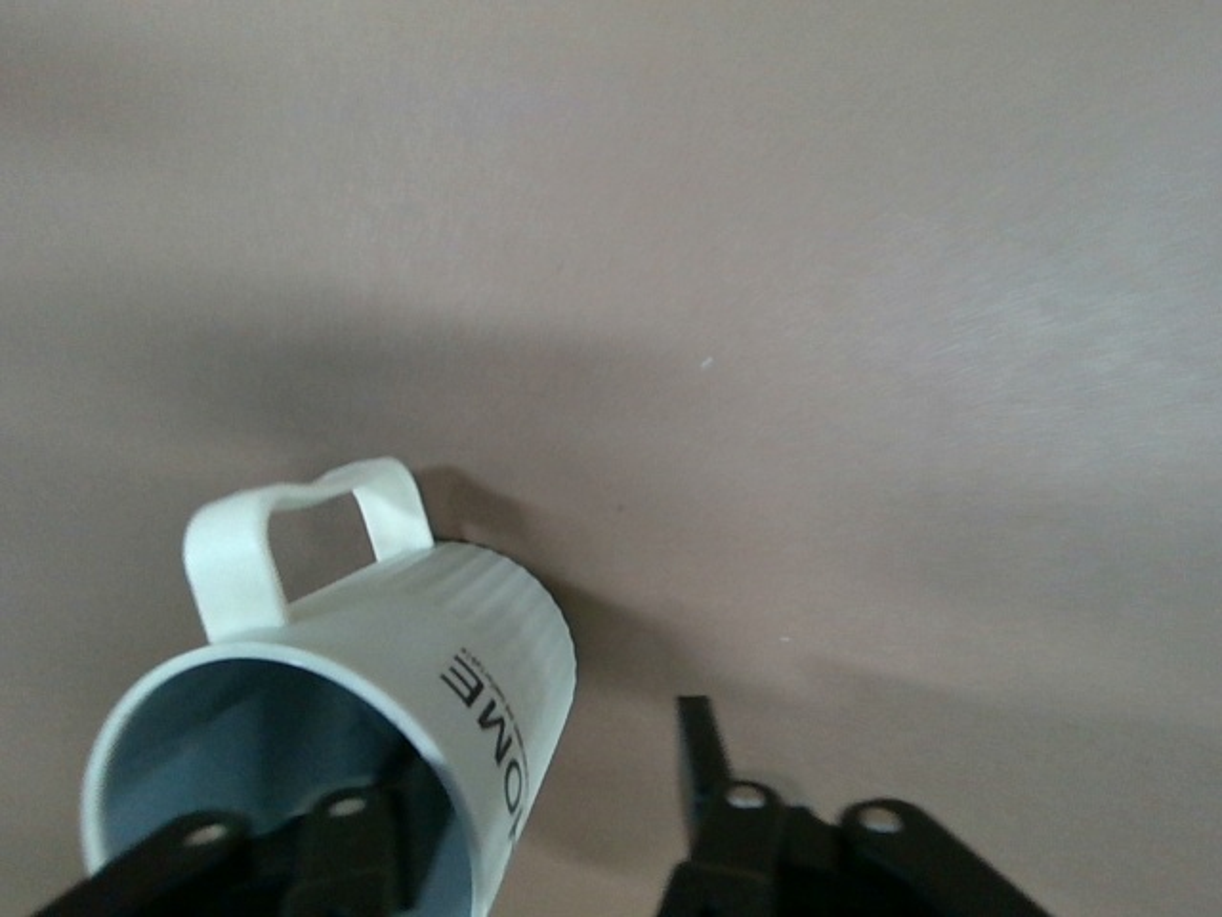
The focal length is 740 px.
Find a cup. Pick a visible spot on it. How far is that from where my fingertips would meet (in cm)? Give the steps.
Where the fingertips would meet: pixel (567, 730), depth: about 16.4 cm
Cup: pixel (440, 648), depth: about 15.3 cm
Forward = object depth - fingertip depth = 15.3 - 16.4 = -1.1 cm
Right of the fingertips: about -2.6 cm
Down from the fingertips: about -2.1 cm
Distance = sqrt(forward^2 + right^2 + down^2) = sqrt((-1.1)^2 + (-2.6)^2 + (-2.1)^2) = 3.5 cm
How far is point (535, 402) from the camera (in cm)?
21.6
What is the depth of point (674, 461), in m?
0.212
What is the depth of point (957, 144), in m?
0.190
